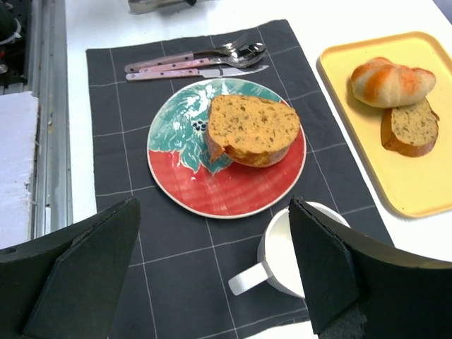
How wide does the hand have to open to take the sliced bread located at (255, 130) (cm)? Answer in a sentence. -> The width of the sliced bread located at (255, 130) is 10.7 cm.
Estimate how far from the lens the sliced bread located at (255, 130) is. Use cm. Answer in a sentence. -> The sliced bread located at (255, 130) has a depth from the camera of 33.4 cm.
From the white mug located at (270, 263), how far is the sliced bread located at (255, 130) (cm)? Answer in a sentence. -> The distance of the white mug located at (270, 263) from the sliced bread located at (255, 130) is about 16.1 cm.
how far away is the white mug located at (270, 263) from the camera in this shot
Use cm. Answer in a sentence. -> Along the camera's viewing axis, the white mug located at (270, 263) is 23.8 cm out.
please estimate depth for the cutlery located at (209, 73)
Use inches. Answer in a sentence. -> The cutlery located at (209, 73) lies at roughly 17.8 in from the camera.
